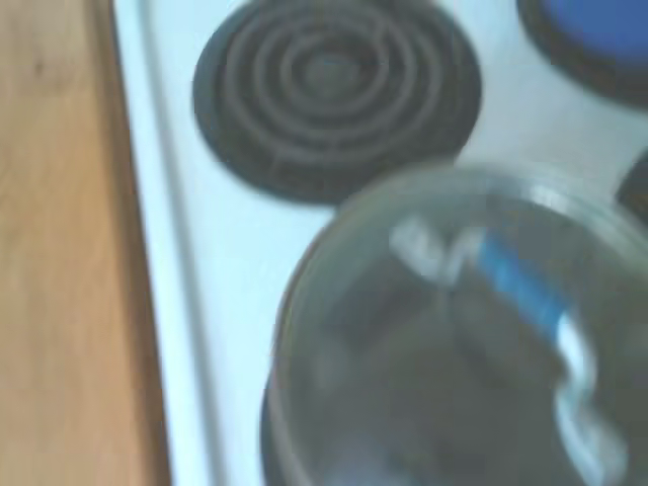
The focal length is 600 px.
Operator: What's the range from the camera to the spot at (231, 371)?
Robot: 33.8 cm.
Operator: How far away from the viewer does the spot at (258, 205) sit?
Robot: 38.0 cm.
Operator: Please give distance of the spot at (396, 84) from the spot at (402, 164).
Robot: 6.0 cm.
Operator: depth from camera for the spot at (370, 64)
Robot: 41.4 cm.
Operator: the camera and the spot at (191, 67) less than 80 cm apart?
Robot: Yep.
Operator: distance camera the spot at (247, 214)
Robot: 37.7 cm.
